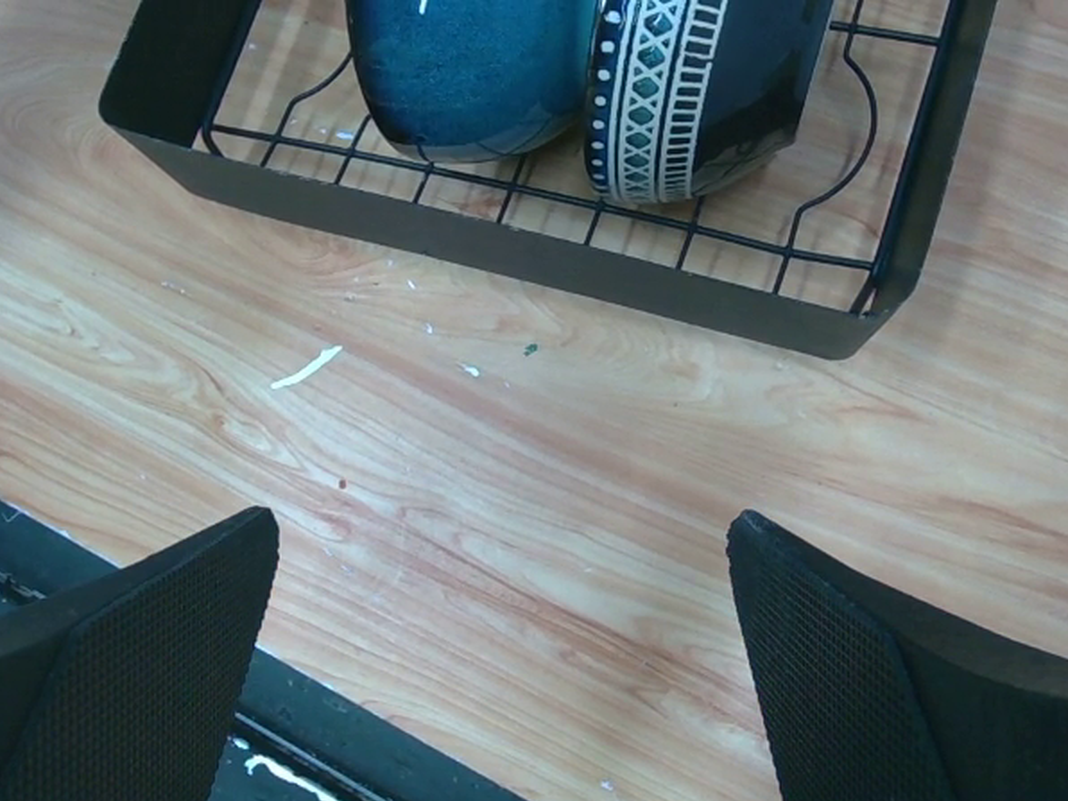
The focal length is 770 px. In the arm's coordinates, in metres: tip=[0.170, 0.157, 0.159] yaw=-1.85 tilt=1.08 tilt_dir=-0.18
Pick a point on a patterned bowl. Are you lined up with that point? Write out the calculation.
Patterned bowl: at (703, 67)
Where the gripper would land if lowered straight down: (585, 556)
Error right in the picture ≈ 0.046 m
Error up in the picture ≈ 0.129 m
Picture right, in the arm's axes = (cos(yaw), sin(yaw)) = (cos(-1.85), sin(-1.85)) = (-0.276, -0.961)
Picture up, in the arm's axes = (-sin(yaw), cos(yaw)) = (0.961, -0.276)
Move = error right × picture right + error up × picture up = 0.046 × (-0.276, -0.961) + 0.129 × (0.961, -0.276) = (0.111, -0.080) m
New position = tip + move = (0.170, 0.157) + (0.111, -0.080) = (0.281, 0.077) m
Length of the move = √(0.111² + (-0.080)²) = 0.137 m
Lined up (within 0.02 m)? 0.137 ≥ 0.02, so no
